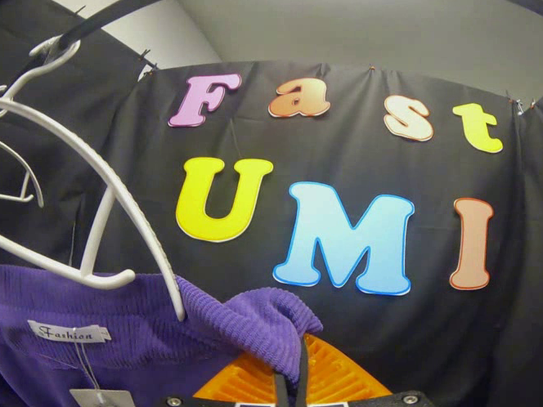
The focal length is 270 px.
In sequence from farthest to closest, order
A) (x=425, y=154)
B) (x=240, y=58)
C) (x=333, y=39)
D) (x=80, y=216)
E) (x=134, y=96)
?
1. (x=240, y=58)
2. (x=333, y=39)
3. (x=134, y=96)
4. (x=80, y=216)
5. (x=425, y=154)

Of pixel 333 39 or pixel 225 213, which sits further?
pixel 333 39

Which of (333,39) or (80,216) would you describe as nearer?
(80,216)

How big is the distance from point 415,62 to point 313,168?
216.6 centimetres

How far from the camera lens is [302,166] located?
2.554 feet

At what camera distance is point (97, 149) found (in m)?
1.021

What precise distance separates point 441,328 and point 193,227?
800mm

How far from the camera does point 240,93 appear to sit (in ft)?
3.185

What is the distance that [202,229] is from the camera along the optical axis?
78.0 cm

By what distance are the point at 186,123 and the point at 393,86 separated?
0.817 m

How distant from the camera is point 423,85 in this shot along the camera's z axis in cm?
80.4

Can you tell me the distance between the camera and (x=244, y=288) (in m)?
0.676

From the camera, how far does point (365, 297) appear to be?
593 mm

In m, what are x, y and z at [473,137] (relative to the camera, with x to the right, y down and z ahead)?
(0.674, -0.265, 0.673)

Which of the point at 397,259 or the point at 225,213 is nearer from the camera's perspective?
the point at 397,259

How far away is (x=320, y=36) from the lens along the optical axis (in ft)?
6.160

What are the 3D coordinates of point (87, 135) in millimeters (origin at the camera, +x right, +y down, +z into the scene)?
(-907, -384, 1014)

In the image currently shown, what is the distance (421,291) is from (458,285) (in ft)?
0.374

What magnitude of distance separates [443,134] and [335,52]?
1.913 metres

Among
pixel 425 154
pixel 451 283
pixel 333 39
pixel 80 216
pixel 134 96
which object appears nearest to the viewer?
pixel 451 283

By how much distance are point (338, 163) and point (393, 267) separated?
1.226 ft

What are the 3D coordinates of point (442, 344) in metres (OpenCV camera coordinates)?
(0.462, 0.437, 0.507)

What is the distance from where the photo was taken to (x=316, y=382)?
0.078m
